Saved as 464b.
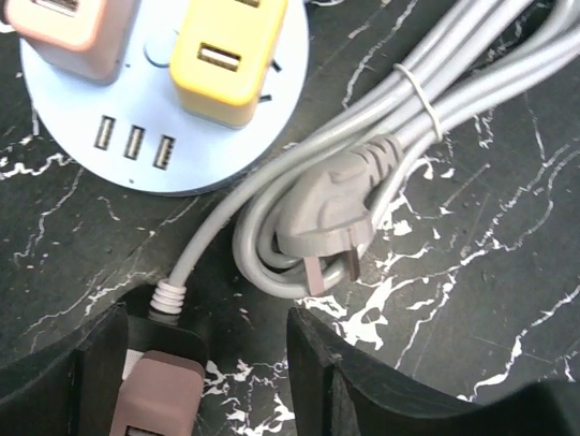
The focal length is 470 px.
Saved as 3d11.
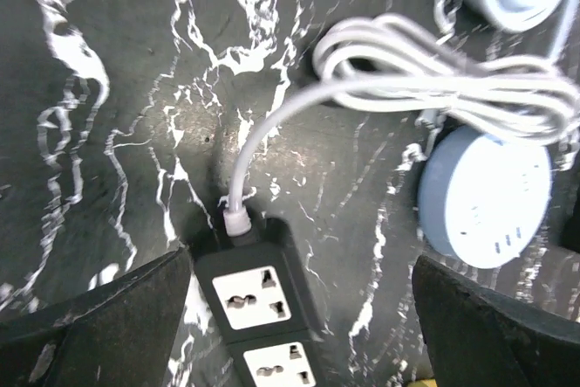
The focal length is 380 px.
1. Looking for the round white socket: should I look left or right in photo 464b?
left
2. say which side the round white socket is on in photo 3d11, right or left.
right
